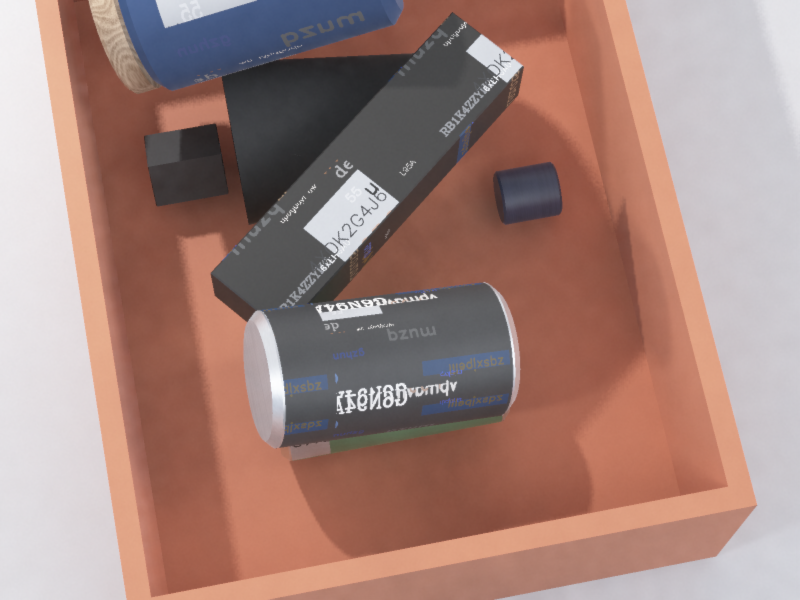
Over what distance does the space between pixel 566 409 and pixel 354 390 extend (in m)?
0.19

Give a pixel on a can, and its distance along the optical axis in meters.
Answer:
(380,364), 0.917 meters

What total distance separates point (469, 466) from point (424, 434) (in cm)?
4.1

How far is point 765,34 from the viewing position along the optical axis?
1.15 m

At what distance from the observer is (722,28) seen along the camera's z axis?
1150mm

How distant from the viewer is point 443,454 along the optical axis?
3.482 ft

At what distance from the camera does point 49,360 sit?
107.9 centimetres

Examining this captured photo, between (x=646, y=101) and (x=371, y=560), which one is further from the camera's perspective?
(x=646, y=101)

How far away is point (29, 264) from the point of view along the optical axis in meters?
1.10

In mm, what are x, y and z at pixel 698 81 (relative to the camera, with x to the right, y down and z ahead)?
(173, -126, 1139)

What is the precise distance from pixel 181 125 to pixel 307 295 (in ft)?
0.65

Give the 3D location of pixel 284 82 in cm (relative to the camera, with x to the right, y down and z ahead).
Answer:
(-6.1, -11.5, 104.0)

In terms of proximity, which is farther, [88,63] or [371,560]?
[88,63]

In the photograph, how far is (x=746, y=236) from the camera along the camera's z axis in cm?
110.8

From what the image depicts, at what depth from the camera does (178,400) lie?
3.510ft

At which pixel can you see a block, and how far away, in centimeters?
(185, 164), 107.6 centimeters

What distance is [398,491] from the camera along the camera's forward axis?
1054 millimetres

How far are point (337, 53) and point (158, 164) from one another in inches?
5.30

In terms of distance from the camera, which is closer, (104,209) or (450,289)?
(450,289)
